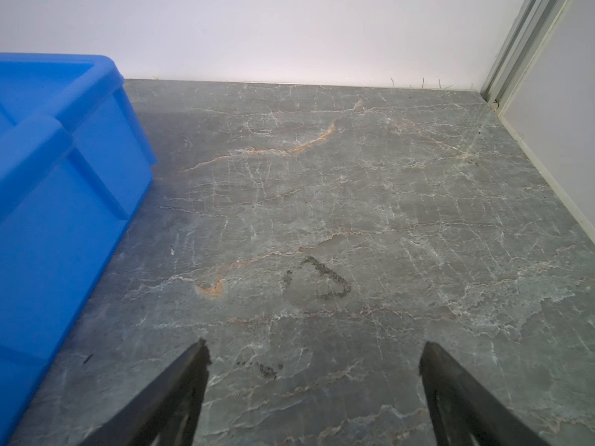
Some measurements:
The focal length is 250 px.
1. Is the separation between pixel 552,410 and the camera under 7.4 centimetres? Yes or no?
no
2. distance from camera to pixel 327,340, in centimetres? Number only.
16.1
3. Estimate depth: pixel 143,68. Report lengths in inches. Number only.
16.1
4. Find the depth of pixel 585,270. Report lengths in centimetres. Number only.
17.8
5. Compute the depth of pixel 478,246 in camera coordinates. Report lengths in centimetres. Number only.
19.6
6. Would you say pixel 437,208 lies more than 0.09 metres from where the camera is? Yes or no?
yes
